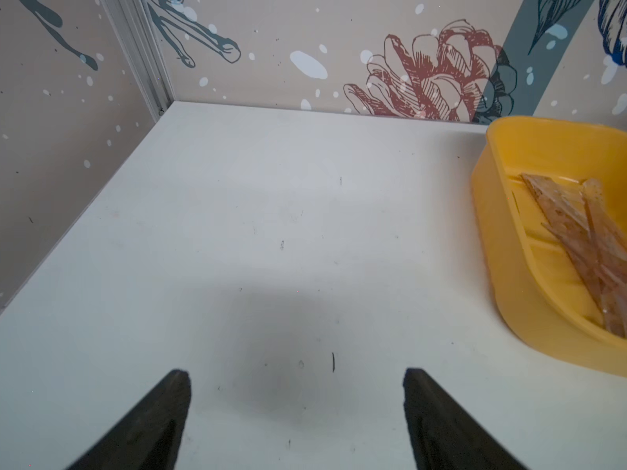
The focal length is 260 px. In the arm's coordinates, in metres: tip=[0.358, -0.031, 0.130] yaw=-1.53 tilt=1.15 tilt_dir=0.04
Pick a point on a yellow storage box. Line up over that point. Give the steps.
Yellow storage box: pixel (546, 304)
Going straight down, the gripper lands at: (296, 418)
Offset right in the picture ≈ 0.171 m
Offset up in the picture ≈ 0.056 m
Picture right, in the arm's axes = (cos(yaw), sin(yaw)) = (cos(-1.53), sin(-1.53)) = (0.041, -0.999)
Picture up, in the arm's axes = (-sin(yaw), cos(yaw)) = (0.999, 0.041)
Move = offset right * picture right + offset up * picture up = 0.171 * (0.041, -0.999) + 0.056 * (0.999, 0.041) = (0.063, -0.169) m
Goal = tip + move = (0.358, -0.031) + (0.063, -0.169) = (0.421, -0.200) m
Length of the move = sqrt(0.063^2 + (-0.169)^2) = 0.180 m
Lined up already (within 0.02 m)? 0.180 >= 0.02, so no
